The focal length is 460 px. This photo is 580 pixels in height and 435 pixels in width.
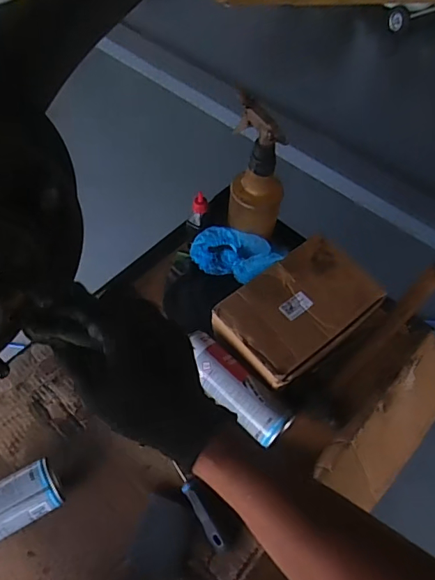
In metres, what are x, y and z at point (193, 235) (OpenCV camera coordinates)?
(-0.043, -0.096, 0.819)

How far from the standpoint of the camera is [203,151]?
8.250ft

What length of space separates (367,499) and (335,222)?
1.642 metres

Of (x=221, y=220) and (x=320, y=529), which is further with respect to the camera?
(x=221, y=220)

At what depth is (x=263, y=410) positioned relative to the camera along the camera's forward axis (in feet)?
2.129

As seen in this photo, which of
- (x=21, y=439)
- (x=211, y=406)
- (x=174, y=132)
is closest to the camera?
(x=211, y=406)

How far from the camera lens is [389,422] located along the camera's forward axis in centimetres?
69.9

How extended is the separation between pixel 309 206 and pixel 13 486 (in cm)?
191.3

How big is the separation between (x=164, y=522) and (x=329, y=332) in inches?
13.97

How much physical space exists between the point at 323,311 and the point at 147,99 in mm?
2022

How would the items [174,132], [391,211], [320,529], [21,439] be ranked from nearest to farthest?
[320,529], [21,439], [391,211], [174,132]

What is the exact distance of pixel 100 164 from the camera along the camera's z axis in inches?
102.58

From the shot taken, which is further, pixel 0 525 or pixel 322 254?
pixel 322 254

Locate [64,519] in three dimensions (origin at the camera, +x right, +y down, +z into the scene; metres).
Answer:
(-0.206, 0.308, 0.619)

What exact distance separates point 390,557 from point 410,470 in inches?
52.77

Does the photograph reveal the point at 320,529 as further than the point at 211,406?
No

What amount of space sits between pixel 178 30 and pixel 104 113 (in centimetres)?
56.8

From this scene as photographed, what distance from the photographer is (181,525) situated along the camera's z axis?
2.019 feet

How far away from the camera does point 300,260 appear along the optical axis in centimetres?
76.5

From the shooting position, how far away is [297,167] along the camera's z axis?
2.160 metres

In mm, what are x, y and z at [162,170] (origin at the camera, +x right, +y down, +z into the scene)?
(-317, -683, 2630)

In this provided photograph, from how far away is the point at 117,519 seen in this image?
0.621m

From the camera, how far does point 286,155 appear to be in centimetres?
215.0
